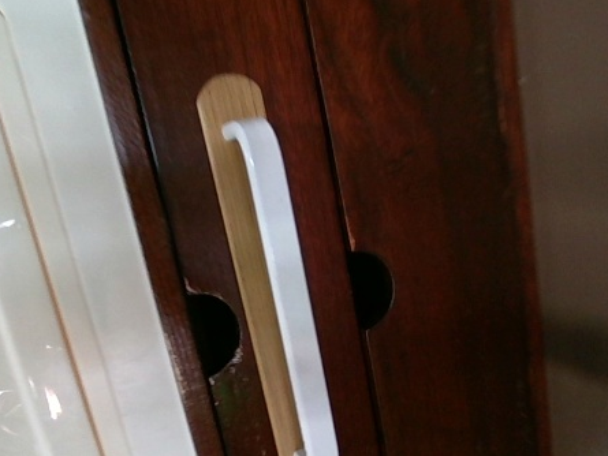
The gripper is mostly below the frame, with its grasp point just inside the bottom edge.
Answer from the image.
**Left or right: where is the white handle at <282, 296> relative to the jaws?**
right

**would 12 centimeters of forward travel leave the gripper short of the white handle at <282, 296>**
No.

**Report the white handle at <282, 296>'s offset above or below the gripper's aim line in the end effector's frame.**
3.6 centimeters up.

